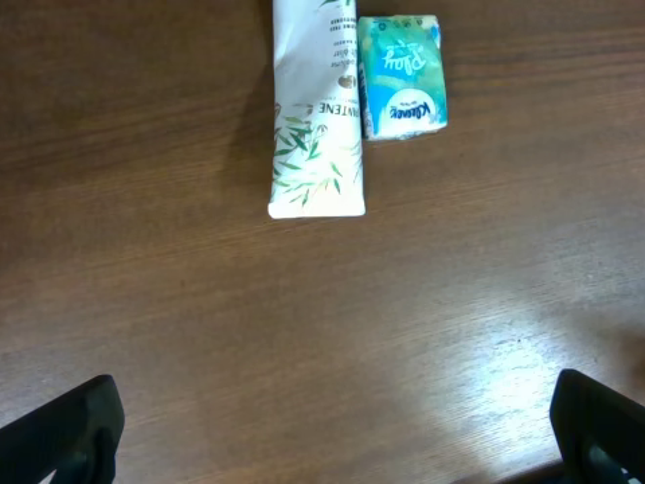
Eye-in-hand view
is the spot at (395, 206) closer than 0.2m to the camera No.
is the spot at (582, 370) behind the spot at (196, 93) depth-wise Yes.
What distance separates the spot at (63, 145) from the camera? About 0.276m.
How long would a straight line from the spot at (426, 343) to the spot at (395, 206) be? About 0.109m.
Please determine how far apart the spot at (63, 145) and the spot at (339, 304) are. About 0.207m.
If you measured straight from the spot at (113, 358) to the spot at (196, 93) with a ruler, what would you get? About 0.183m.
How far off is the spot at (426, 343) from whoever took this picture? About 0.334m.
